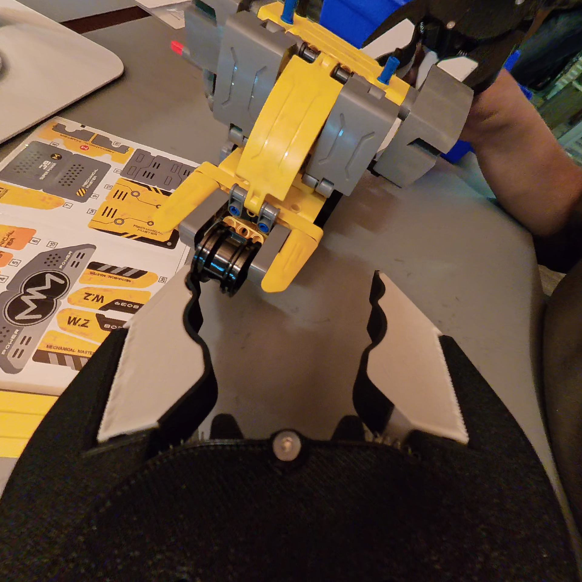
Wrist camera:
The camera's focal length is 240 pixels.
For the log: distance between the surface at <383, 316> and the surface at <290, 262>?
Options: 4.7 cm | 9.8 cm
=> 4.7 cm
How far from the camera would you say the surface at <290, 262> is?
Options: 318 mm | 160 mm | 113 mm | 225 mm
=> 113 mm
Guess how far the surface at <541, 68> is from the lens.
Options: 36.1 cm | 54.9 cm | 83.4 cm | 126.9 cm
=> 126.9 cm
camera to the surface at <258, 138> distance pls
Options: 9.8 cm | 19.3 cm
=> 9.8 cm
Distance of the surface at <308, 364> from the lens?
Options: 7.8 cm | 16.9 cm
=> 16.9 cm
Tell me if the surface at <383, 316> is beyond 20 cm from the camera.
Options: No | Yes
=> No
